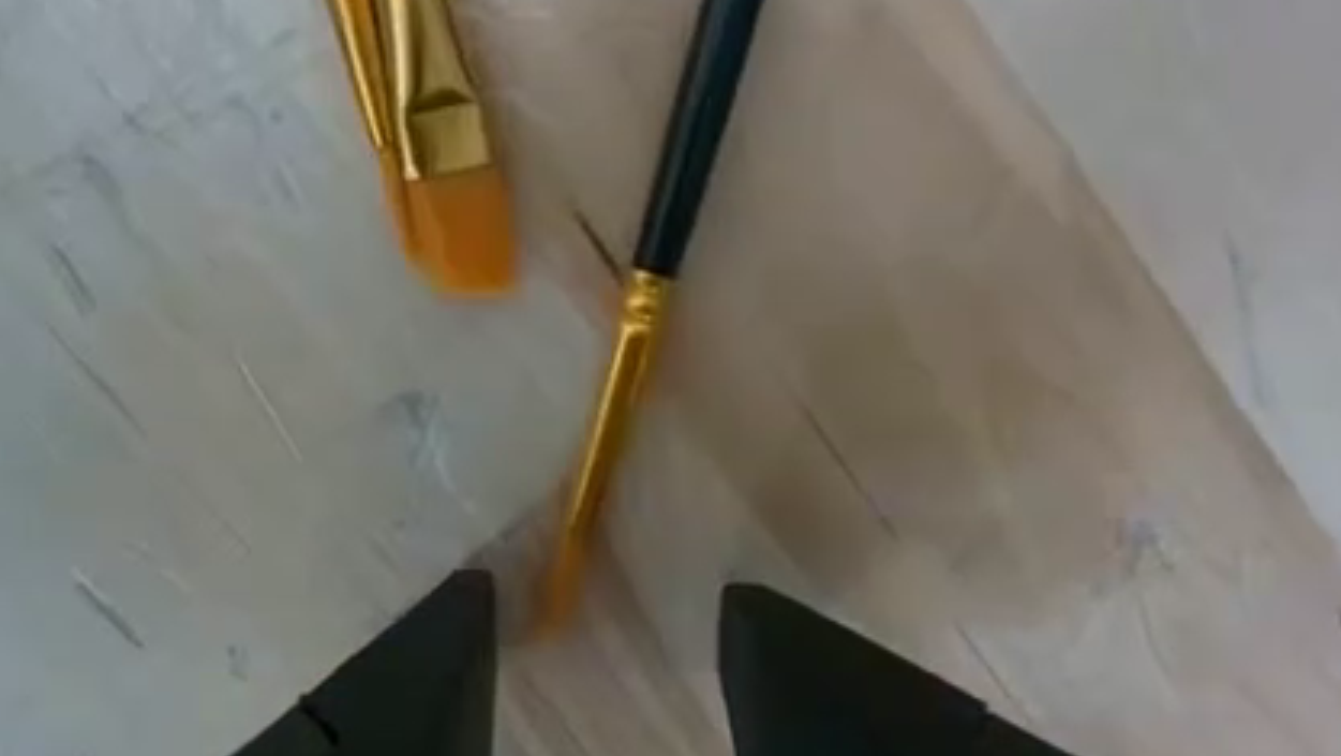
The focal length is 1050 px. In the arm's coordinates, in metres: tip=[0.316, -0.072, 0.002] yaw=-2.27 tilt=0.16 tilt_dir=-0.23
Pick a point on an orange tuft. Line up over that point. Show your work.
Orange tuft: pixel (461, 233)
Going straight down, the gripper lands at: (613, 618)
Gap right in the picture ≈ -0.014 m
Gap up in the picture ≈ 0.040 m
Picture right, in the arm's axes = (cos(yaw), sin(yaw)) = (cos(-2.27), sin(-2.27)) = (-0.644, -0.765)
Picture up, in the arm's axes = (-sin(yaw), cos(yaw)) = (0.765, -0.644)
Move = gap right × picture right + gap up × picture up = -0.014 × (-0.644, -0.765) + 0.040 × (0.765, -0.644) = (0.040, -0.015) m
New position = tip + move = (0.316, -0.072) + (0.040, -0.015) = (0.356, -0.087) m
Length of the move = √(0.040² + (-0.015)²) = 0.043 m
Already lined up (within 0.02 m)? 0.043 ≥ 0.02, so no
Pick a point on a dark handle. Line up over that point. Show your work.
Dark handle: pixel (702, 88)
Going straight down, the gripper lands at: (613, 618)
Gap right in the picture ≈ 0.006 m
Gap up in the picture ≈ 0.052 m
Picture right, in the arm's axes = (cos(yaw), sin(yaw)) = (cos(-2.27), sin(-2.27)) = (-0.644, -0.765)
Picture up, in the arm's axes = (-sin(yaw), cos(yaw)) = (0.765, -0.644)
Move = gap right × picture right + gap up × picture up = 0.006 × (-0.644, -0.765) + 0.052 × (0.765, -0.644) = (0.036, -0.038) m
New position = tip + move = (0.316, -0.072) + (0.036, -0.038) = (0.352, -0.110) m
Length of the move = √(0.036² + (-0.038)²) = 0.052 m
Already lined up (within 0.02 m)? 0.052 ≥ 0.02, so no
